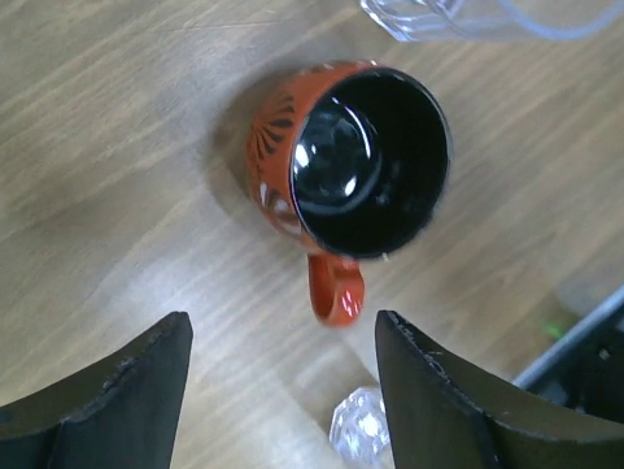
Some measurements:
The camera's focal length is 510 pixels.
* **the point at (555,43) range from camera:** 11.7 in
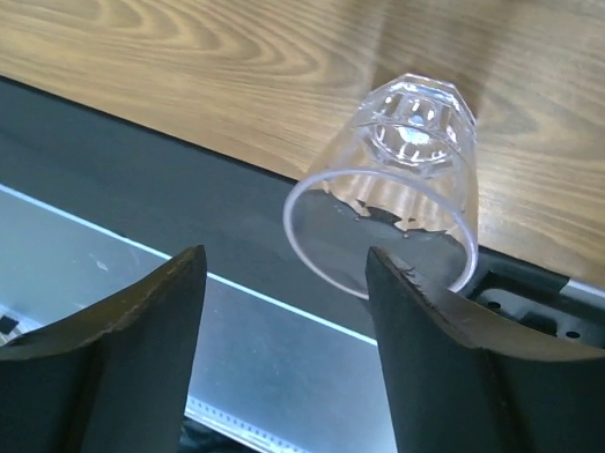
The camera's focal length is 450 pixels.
* **the point at (234,301) range from camera:** 13.0 in
